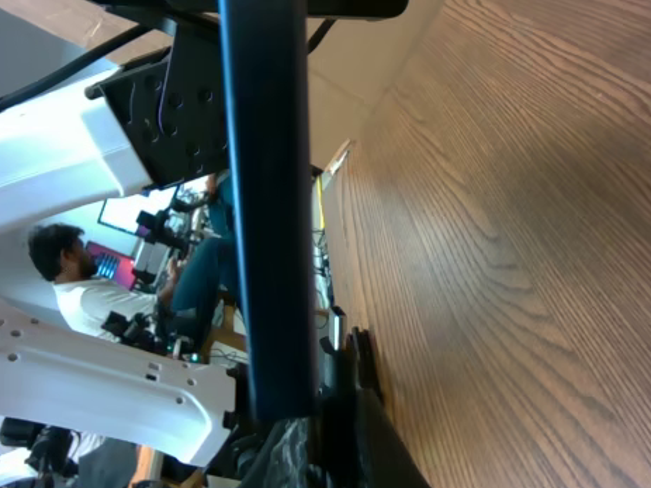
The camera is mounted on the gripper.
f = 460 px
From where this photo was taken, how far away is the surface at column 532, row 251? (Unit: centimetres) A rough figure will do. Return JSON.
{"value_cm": 37}
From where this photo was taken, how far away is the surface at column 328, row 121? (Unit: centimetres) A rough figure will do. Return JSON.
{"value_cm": 92}
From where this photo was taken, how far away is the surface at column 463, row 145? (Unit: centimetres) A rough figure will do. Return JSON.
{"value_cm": 52}
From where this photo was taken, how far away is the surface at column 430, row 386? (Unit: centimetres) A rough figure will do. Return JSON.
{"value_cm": 42}
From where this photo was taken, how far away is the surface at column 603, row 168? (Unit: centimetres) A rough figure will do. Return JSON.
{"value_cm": 33}
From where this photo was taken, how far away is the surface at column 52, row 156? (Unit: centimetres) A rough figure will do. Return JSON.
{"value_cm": 23}
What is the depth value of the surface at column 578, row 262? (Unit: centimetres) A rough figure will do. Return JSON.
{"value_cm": 32}
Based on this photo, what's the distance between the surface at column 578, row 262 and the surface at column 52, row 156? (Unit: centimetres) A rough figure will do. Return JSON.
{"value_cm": 34}
